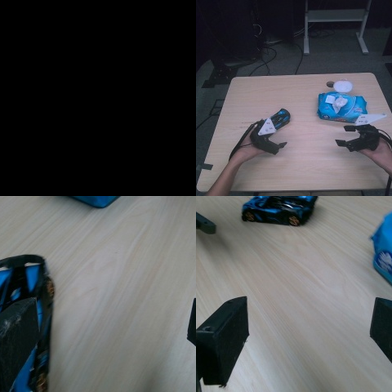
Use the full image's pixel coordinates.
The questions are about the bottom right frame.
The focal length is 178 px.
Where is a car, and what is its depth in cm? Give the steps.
Pixel: (280, 208)
Endpoints: (242, 211), (312, 211)
Span in pixels = 312 - 242 = 70 px
True span ≈ 13.1 cm
Distance = focal length × true span / span in pixels = 178 × 13.1 / 70 = 33.3 cm
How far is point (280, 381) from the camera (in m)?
0.174
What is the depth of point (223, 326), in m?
0.068
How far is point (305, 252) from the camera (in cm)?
27.3
